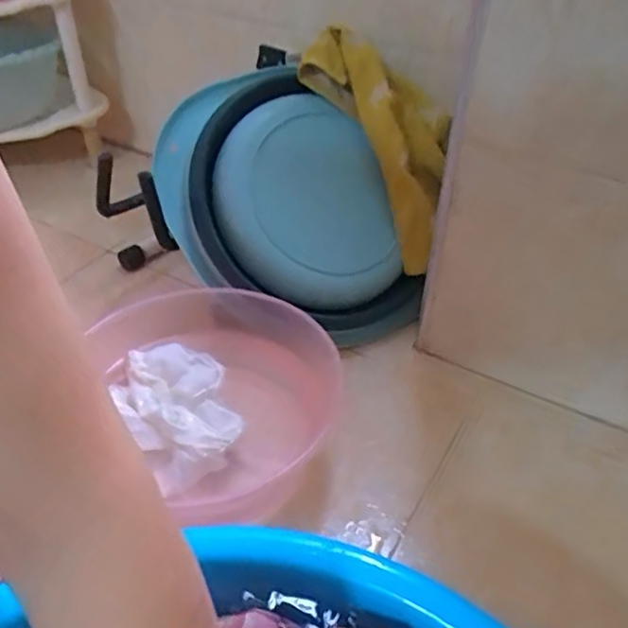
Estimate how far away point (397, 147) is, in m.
0.739
